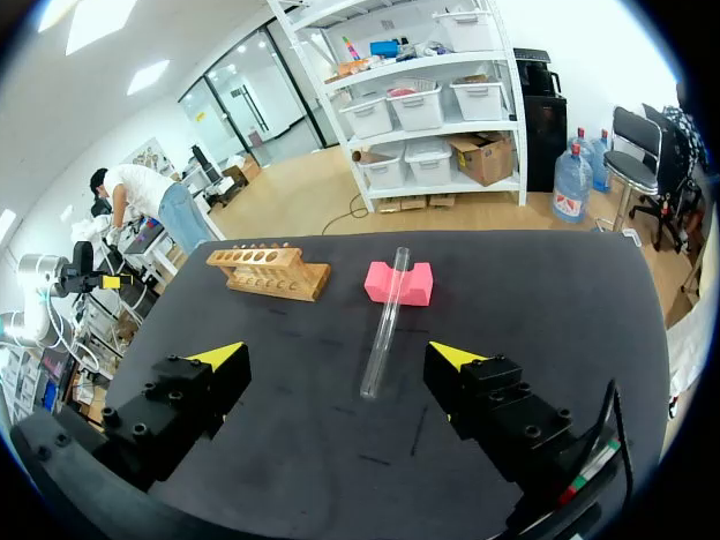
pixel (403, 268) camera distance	32 cm
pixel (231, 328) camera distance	40 cm
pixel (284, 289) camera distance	40 cm
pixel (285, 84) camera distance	300 cm
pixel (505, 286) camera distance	28 cm
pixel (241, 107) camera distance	337 cm
